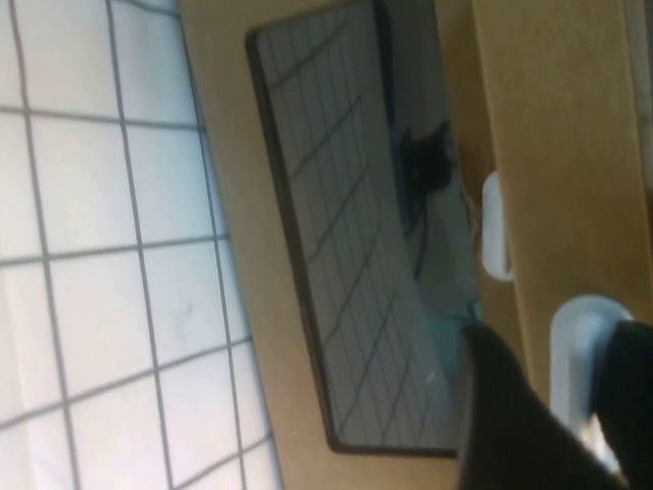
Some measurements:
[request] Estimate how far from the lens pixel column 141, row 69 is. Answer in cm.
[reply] 24.5
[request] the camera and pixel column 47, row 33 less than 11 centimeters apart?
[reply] No
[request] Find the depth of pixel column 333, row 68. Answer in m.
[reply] 0.242
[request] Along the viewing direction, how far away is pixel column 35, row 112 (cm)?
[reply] 20.5
